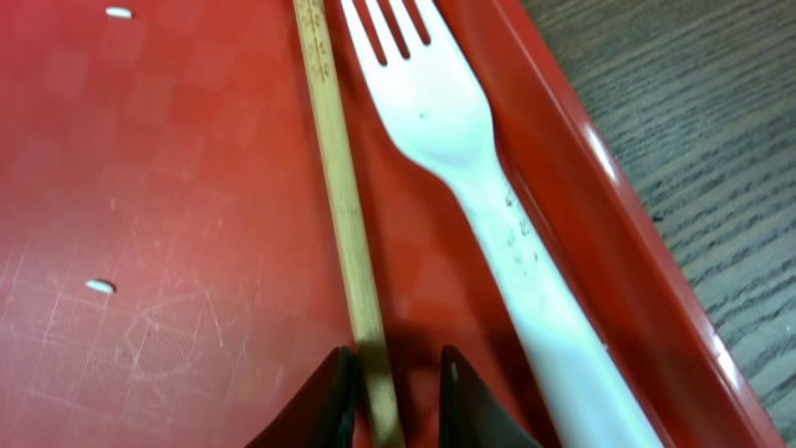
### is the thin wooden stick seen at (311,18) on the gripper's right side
No.

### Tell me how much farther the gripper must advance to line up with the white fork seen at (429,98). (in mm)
31

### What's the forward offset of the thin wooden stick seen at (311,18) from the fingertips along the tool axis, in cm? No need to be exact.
4

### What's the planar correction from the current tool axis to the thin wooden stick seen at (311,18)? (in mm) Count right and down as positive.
(-21, -74)

